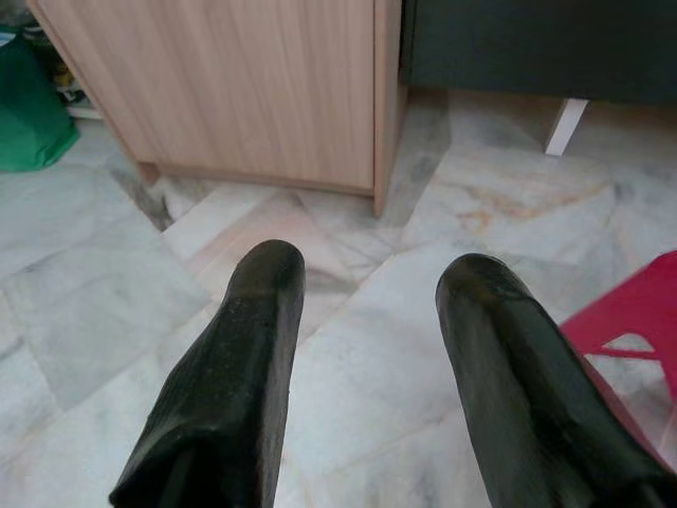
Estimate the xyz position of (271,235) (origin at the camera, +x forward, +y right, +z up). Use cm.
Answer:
(96.4, -15.8, 4.5)

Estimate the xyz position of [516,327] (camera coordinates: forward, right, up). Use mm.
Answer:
(70, 29, -12)

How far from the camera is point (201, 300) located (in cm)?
88.1

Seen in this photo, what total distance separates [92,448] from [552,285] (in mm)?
905

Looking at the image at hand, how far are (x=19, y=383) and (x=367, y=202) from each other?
2.588 feet

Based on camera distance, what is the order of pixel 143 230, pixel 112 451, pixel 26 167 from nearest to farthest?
1. pixel 112 451
2. pixel 143 230
3. pixel 26 167

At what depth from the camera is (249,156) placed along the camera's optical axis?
0.898 meters

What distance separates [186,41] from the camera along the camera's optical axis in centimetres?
70.0

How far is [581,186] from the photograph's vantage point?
39.32 inches

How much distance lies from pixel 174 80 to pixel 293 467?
2.310 ft

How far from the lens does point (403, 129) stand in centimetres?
112.2

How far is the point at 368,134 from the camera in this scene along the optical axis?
78.4cm

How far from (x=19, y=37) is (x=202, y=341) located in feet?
4.376

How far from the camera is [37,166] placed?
1.122 meters

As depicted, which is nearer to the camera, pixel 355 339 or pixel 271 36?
pixel 271 36

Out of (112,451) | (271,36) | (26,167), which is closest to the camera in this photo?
(271,36)

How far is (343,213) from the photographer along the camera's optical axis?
99.2 centimetres

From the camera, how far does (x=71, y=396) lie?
0.789 metres

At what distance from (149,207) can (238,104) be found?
0.398 meters

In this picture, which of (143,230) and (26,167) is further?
(26,167)

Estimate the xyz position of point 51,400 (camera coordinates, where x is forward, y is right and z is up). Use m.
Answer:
(0.787, -0.535, -0.267)

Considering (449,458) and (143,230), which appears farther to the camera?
(143,230)

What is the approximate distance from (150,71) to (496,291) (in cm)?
85.4
